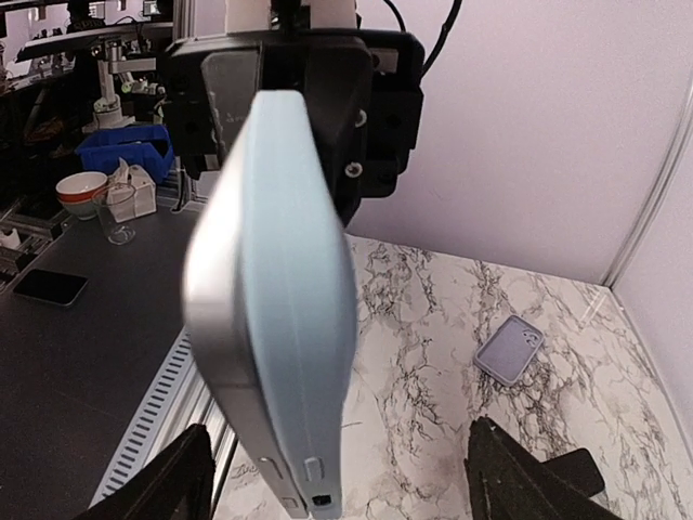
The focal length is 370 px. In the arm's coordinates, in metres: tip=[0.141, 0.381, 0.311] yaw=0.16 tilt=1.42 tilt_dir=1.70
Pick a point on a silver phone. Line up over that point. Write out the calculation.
Silver phone: at (211, 358)
Going straight down, the gripper lands: below the image
Offset right in the image ≈ -0.026 m
Offset up in the image ≈ -0.020 m (measured parallel to the ground, though from here the point appears above the landing spot)
Image right, in the arm's axes = (cos(yaw), sin(yaw)) = (cos(0.16), sin(0.16)) = (0.987, 0.159)
Image up, in the arm's axes = (-sin(yaw), cos(yaw)) = (-0.159, 0.987)
Move = offset right × image right + offset up × image up = -0.026 × (0.987, 0.159) + (-0.020) × (-0.159, 0.987) = (-0.022, -0.024) m
Goal = tip + move = (0.141, 0.381) + (-0.022, -0.024) = (0.119, 0.357) m
Length of the move = √((-0.022)² + (-0.024)²) = 0.033 m
Lined up before moving (within 0.02 m)? 0.033 ≥ 0.02, so no
